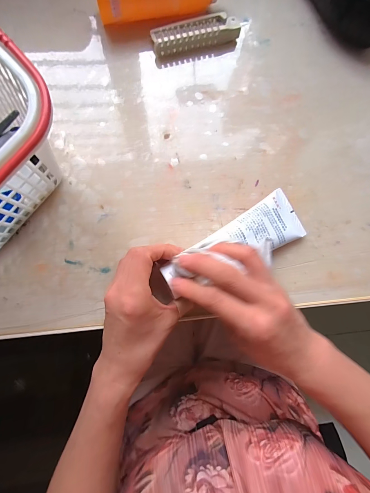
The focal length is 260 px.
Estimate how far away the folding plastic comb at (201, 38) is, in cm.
31.3
